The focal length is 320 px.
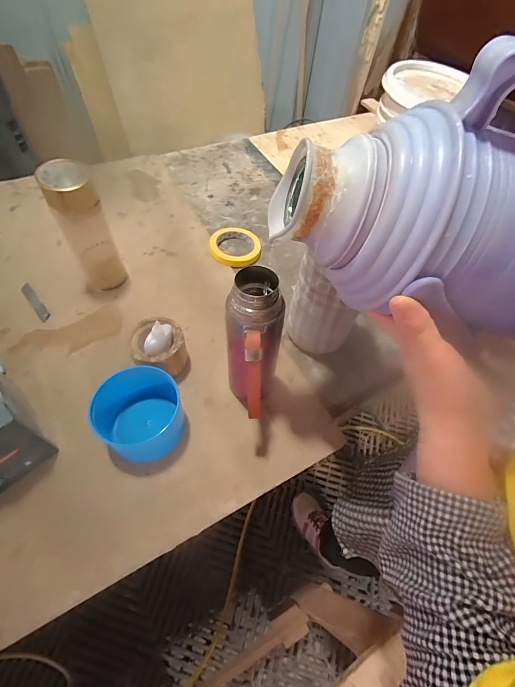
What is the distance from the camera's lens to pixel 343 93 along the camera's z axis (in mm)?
1823

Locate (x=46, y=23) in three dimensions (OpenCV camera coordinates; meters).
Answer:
(-1.012, -1.536, 1.516)

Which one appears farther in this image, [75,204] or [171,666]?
[171,666]

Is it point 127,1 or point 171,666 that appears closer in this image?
point 171,666

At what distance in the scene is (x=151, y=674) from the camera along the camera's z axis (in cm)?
84.6

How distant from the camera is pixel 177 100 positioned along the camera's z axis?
5.295 ft

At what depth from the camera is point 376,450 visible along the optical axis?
46.64 inches

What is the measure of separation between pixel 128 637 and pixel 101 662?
7.5cm

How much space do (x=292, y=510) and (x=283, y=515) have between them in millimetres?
33

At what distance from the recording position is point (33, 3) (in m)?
1.44

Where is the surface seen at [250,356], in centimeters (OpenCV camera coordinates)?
(-0.7, 1.4, 32.4)

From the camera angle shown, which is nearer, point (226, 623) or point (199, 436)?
point (199, 436)

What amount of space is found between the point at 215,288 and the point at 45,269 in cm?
32.3

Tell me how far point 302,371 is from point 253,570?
0.80m

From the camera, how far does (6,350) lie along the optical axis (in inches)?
19.06

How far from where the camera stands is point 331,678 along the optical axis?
2.780ft

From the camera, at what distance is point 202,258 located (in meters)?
0.63

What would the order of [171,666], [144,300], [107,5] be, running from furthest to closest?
[107,5] > [171,666] > [144,300]

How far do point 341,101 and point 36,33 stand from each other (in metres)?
1.61

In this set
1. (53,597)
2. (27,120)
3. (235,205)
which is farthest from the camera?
(27,120)

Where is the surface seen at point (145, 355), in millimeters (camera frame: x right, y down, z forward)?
(-156, 17, 441)

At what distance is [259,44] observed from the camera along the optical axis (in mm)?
1558

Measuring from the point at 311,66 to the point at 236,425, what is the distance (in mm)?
2091
